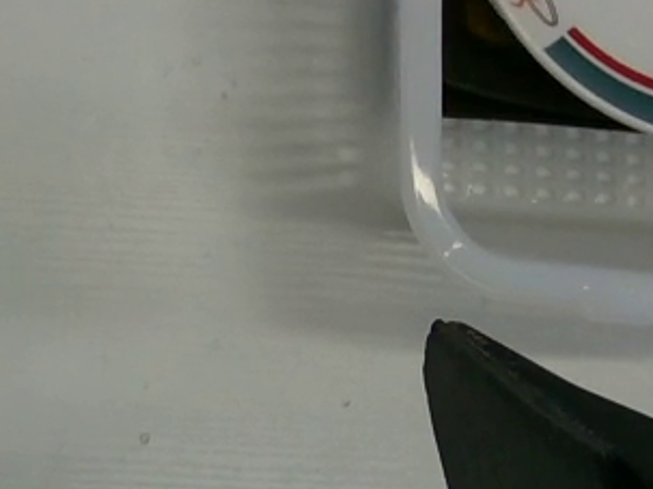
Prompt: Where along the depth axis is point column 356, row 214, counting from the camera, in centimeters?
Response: It's roughly 36.2 cm from the lens.

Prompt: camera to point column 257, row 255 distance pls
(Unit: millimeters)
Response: Roughly 346 mm from the viewpoint.

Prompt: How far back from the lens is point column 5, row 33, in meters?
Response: About 0.317 m from the camera.

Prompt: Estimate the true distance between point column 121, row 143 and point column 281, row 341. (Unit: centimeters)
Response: It's about 10.3 cm.

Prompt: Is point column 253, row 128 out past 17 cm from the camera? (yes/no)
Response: Yes

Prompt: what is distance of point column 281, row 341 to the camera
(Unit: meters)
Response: Somewhere near 0.347 m.

